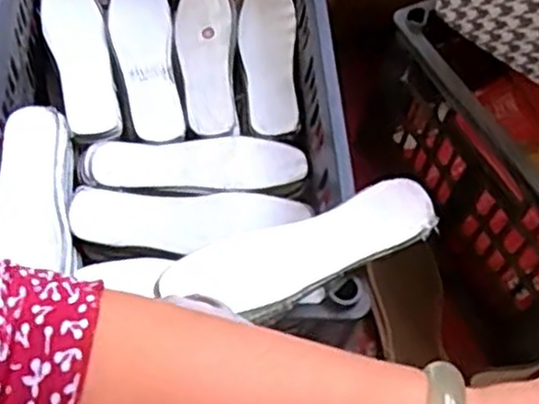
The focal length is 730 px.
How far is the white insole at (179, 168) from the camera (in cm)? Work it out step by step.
Opposite edges: (79, 163), (308, 163)
True size ≈ 23.7 cm
Size in pixels = 308 − 79 = 229 px
Distance = focal length × true size ÷ size in pixels = 730 × 23.7 ÷ 229 = 75.6 cm
